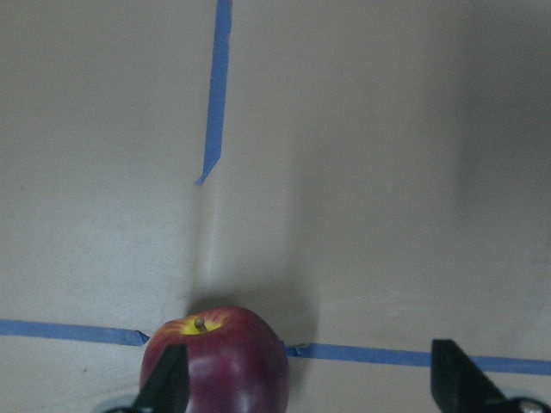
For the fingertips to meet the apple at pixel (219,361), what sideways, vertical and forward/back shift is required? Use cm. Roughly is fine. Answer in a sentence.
The gripper-frame move from the fingertips to the apple at pixel (219,361) is 4 centimeters left, 2 centimeters down and 3 centimeters forward.

